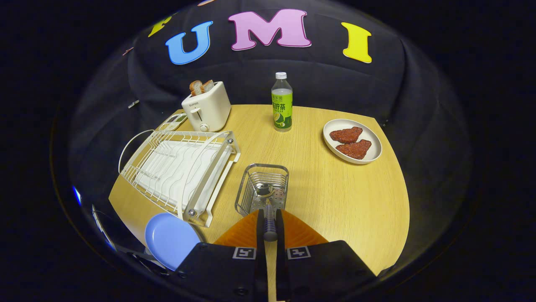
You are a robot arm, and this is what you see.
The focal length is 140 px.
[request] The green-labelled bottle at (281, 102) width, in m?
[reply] 0.058 m
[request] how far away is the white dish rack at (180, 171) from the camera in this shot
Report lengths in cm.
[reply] 33.4 cm
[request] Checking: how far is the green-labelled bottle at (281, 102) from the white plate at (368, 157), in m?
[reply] 0.306 m
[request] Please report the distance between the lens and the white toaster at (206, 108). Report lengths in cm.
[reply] 37.7 cm
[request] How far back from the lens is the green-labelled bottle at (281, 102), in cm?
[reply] 35.0 cm
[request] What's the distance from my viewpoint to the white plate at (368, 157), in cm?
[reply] 32.4 cm
